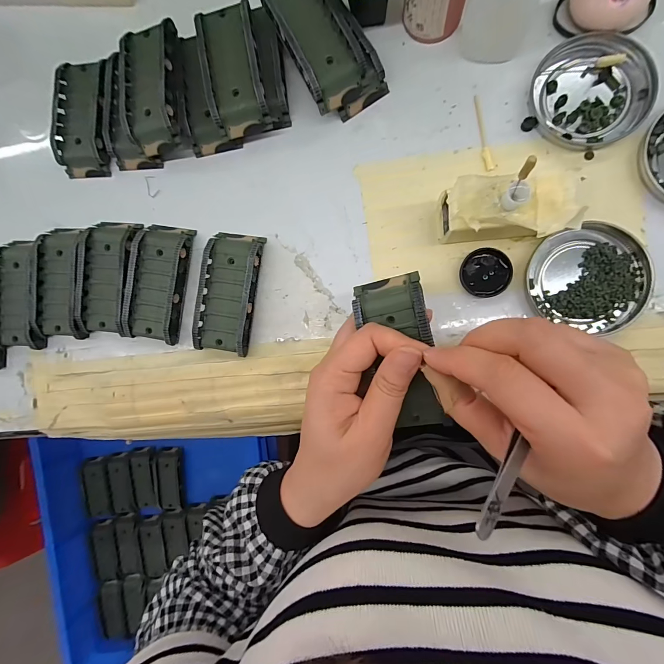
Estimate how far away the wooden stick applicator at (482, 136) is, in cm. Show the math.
Edge pixels: (473, 97), (492, 171)
Real size: about 5.7 cm
Size in the image = sqrt((492 - 473)^2 + (171 - 97)^2) = 76 px
Focal length: about 330 px
Depth = focal length * real size / size in the image = 330 * 5.7 / 76 = 24.8 cm
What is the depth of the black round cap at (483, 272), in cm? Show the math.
Edge pixels: (459, 272), (513, 272)
Real size: about 4.0 cm
Size in the image = 513 - 459 = 54 px
Depth = focal length * real size / size in the image = 330 * 4.0 / 54 = 24.4 cm
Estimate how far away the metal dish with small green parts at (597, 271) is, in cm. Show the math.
Edge pixels: (525, 277), (653, 277)
Real size: about 9.1 cm
Size in the image = 653 - 525 = 128 px
Depth = focal length * real size / size in the image = 330 * 9.1 / 128 = 23.5 cm
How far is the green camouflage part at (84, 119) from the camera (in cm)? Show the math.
Edge pixels: (73, 64), (79, 178)
Real size: about 10.1 cm
Size in the image = sqrt((79 - 73)^2 + (178 - 64)^2) = 114 px
Depth = focal length * real size / size in the image = 330 * 10.1 / 114 = 29.2 cm
